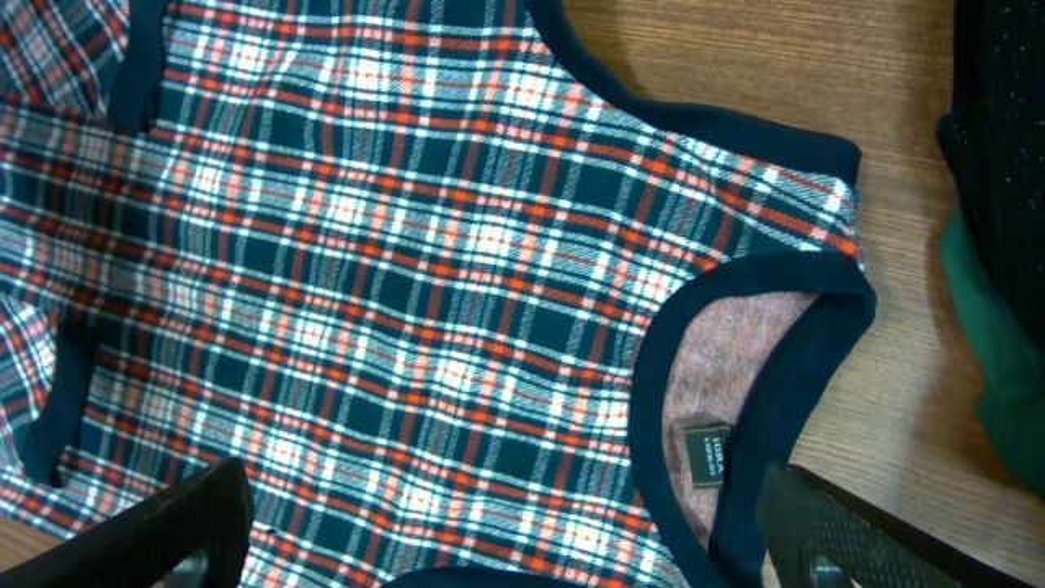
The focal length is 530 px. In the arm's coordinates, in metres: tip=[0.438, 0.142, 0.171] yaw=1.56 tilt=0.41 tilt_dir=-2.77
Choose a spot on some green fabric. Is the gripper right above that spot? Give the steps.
Green fabric: at (1009, 356)
Spot straight below the gripper: (575, 346)
Gap right in the picture: about 0.189 m
Gap up in the picture: about 0.002 m
Picture right, in the arm's axes = (cos(yaw), sin(yaw)) = (cos(1.56), sin(1.56)) = (0.011, 1.000)
Picture up, in the arm's axes = (-sin(yaw), cos(yaw)) = (-1.000, 0.011)
Move = gap right * picture right + gap up * picture up = 0.189 * (0.011, 1.000) + 0.002 * (-1.000, 0.011) = (0.000, 0.189) m
Goal = tip + move = (0.438, 0.142) + (0.000, 0.189) = (0.438, 0.331) m
Distance to move = sqrt(0.000^2 + 0.189^2) = 0.189 m
Lined up (within 0.02 m)? 0.189 >= 0.02, so no
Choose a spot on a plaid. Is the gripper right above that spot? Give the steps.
Plaid: at (368, 262)
Spot straight below the gripper: (575, 346)
Gap right in the picture: about -0.114 m
Gap up in the picture: about 0.042 m
Picture right, in the arm's axes = (cos(yaw), sin(yaw)) = (cos(1.56), sin(1.56)) = (0.011, 1.000)
Picture up, in the arm's axes = (-sin(yaw), cos(yaw)) = (-1.000, 0.011)
Move = gap right * picture right + gap up * picture up = -0.114 * (0.011, 1.000) + 0.042 * (-1.000, 0.011) = (-0.043, -0.114) m
Goal = tip + move = (0.438, 0.142) + (-0.043, -0.114) = (0.395, 0.028) m
Distance to move = sqrt((-0.043)^2 + (-0.114)^2) = 0.122 m
Lined up (within 0.02 m)? 0.122 >= 0.02, so no
